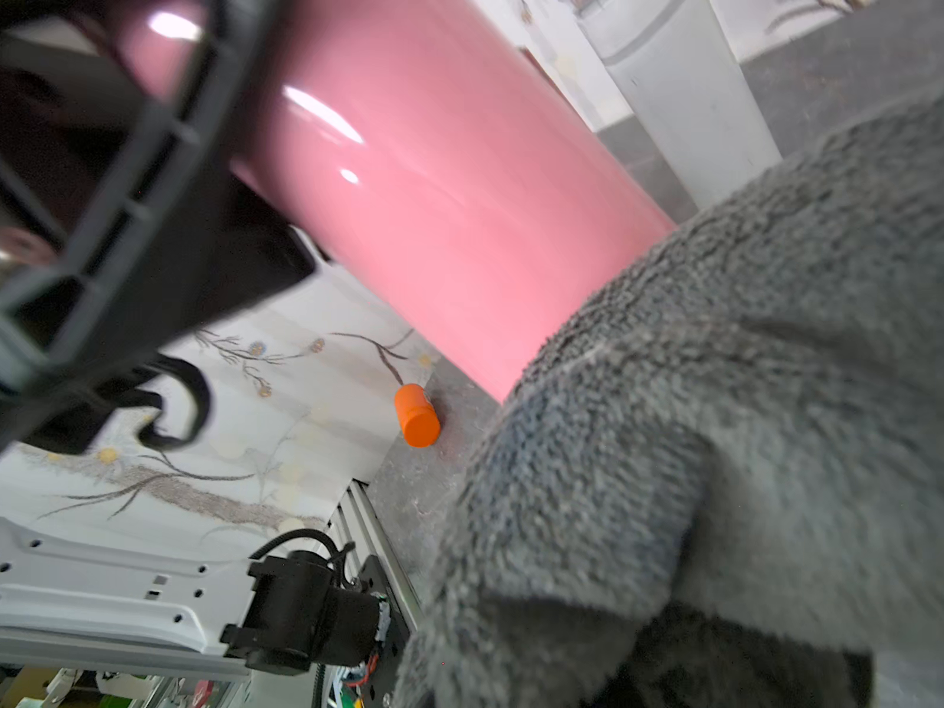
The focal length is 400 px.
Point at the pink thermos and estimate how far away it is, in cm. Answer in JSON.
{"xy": [445, 183], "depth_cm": 7.4}
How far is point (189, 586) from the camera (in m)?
0.326
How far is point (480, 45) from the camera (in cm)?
7.6
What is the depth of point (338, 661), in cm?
38.0
